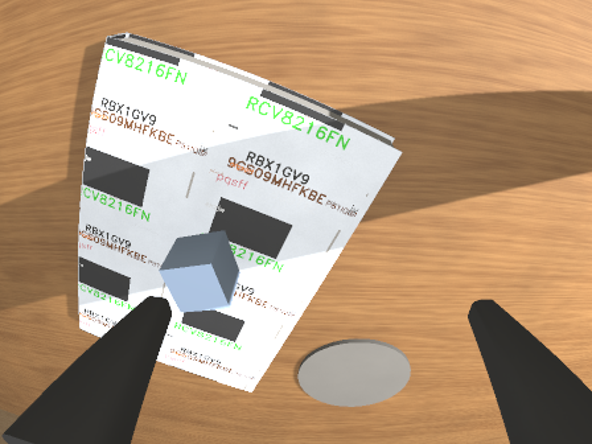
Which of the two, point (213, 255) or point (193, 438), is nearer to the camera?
point (213, 255)

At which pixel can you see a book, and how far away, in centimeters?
(212, 179), 18.3 centimeters

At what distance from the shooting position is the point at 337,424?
341 mm

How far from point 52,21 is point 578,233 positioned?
14.02 inches

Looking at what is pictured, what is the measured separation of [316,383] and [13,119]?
0.310 m

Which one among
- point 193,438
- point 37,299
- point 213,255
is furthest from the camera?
point 193,438

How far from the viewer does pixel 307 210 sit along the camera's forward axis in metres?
0.189

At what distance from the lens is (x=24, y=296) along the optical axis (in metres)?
0.277

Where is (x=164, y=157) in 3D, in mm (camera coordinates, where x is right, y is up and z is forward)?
(-66, 33, 178)

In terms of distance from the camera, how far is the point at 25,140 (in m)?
0.198

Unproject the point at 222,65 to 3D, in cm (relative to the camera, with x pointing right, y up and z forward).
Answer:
(-3.7, 7.9, 17.3)

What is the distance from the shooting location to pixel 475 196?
0.200 meters

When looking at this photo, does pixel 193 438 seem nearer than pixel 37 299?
No

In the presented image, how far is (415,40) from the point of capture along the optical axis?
160 mm

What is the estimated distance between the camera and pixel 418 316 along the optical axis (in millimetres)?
252

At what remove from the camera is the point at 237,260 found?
0.684ft

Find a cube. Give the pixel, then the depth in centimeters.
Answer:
[201, 272], 17.6 centimeters

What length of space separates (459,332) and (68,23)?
1.101 feet

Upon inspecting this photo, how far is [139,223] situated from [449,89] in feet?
0.600

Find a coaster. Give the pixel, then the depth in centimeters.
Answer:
[354,371], 28.4 centimeters
